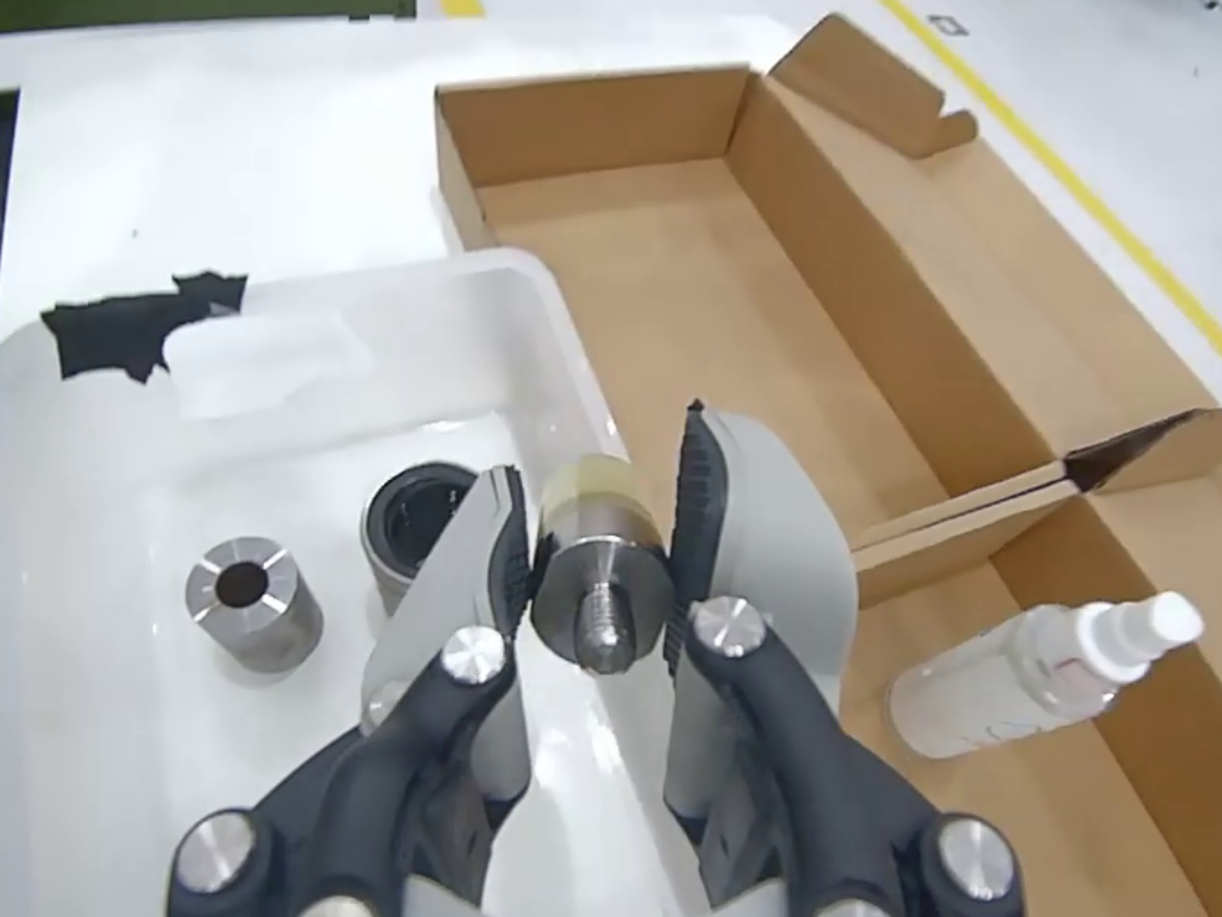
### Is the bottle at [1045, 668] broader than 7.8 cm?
no

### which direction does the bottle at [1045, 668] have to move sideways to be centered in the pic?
left

